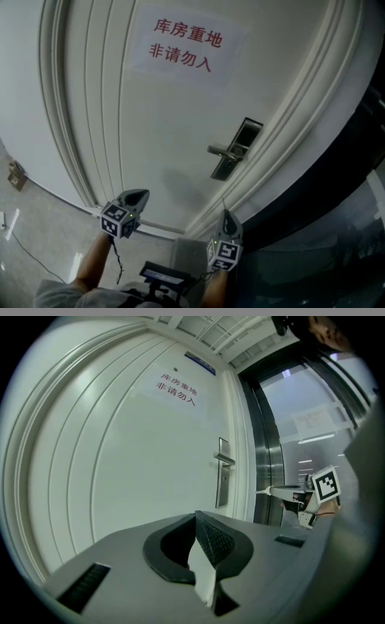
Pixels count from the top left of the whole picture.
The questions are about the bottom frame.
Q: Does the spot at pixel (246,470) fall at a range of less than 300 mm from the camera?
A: No.
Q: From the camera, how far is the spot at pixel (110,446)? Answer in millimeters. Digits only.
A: 195
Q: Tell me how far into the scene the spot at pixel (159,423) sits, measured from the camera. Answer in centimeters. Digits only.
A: 27.9
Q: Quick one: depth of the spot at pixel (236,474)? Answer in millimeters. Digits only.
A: 439
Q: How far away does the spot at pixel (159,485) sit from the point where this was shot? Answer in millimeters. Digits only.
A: 262
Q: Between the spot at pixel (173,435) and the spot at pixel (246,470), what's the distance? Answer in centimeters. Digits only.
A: 42.0
